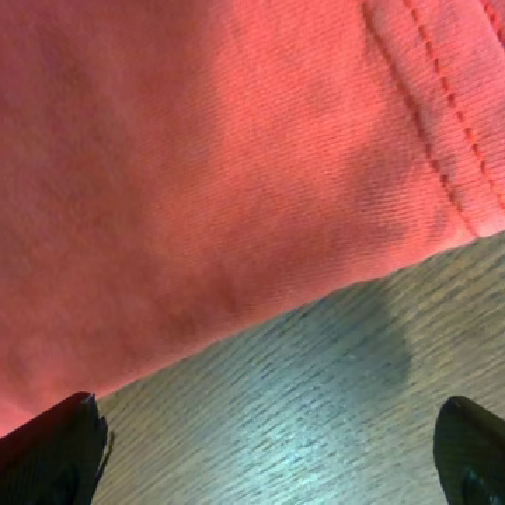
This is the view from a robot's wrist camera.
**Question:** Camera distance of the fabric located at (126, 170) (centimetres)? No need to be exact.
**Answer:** The z-distance from the camera to the fabric is 10 centimeters.

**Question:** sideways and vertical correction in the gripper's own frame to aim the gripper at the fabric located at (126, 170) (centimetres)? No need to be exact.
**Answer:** To line the gripper up with the fabric located at (126, 170) in its own frame, it should move 3 centimeters to the left and 5 centimeters up.

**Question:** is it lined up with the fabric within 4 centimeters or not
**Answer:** No.

